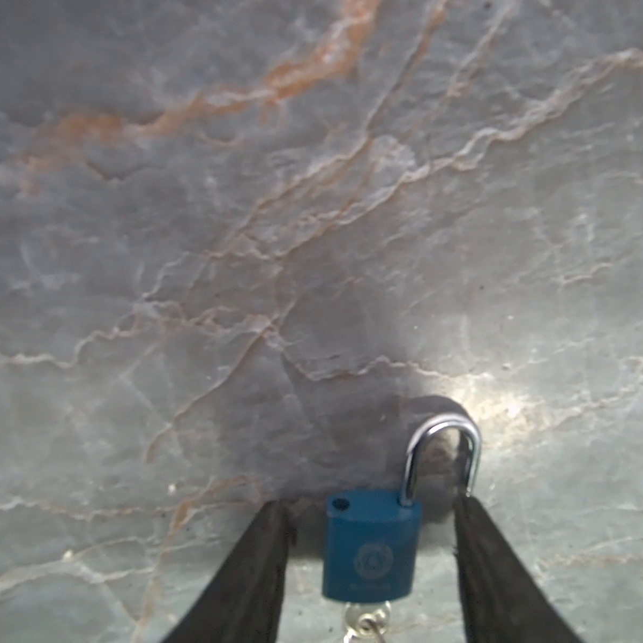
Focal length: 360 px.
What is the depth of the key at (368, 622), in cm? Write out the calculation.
Actual span ≈ 1.3 cm
Edge pixels: (344, 622), (388, 622)
Span in the image = 388 - 344 = 44 px
Distance from the camera = focal length × actual span / span in the image = 360 × 1.3 / 44 = 10.6 cm
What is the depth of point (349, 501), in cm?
9.6
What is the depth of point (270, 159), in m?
0.08
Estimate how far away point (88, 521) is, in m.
0.10
